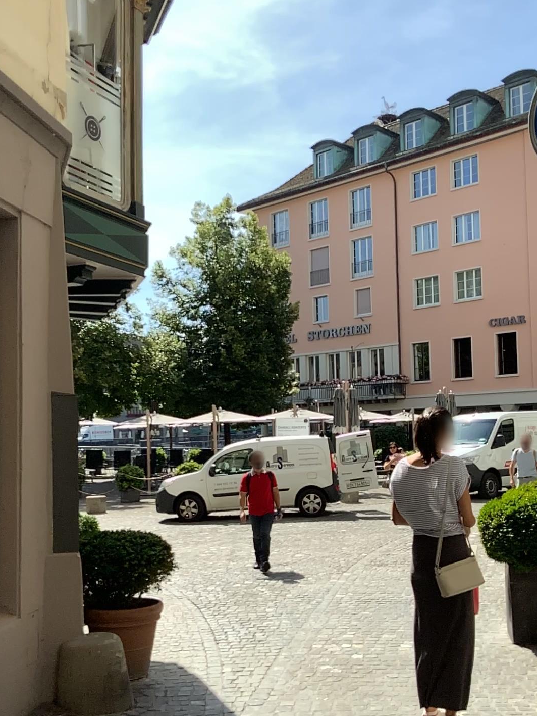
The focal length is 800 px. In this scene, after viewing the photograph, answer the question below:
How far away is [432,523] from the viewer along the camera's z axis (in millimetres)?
4177

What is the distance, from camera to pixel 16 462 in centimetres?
462

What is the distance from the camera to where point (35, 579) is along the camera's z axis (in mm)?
4644

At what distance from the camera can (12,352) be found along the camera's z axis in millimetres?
4659

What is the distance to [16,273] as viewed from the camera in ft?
15.4

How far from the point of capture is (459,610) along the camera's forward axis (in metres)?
4.14

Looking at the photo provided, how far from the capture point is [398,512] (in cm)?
432
